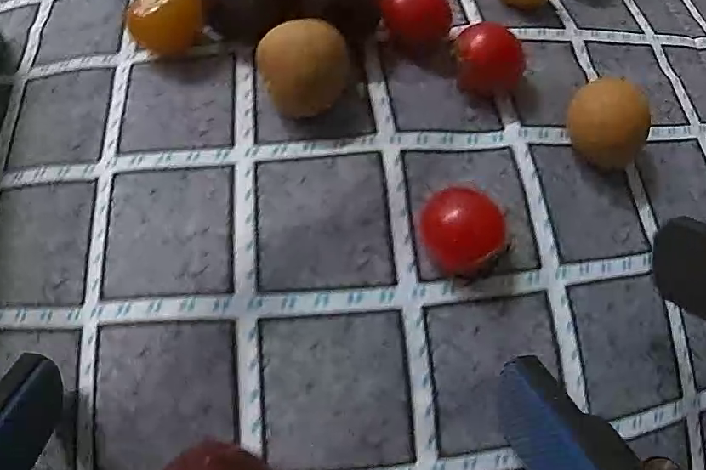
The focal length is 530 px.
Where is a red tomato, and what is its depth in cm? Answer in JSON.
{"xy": [464, 230], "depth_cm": 11.3}
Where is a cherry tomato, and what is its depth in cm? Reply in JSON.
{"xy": [492, 62], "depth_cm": 13.4}
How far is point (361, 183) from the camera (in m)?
0.135
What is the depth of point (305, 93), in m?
0.134
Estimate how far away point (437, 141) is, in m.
0.140
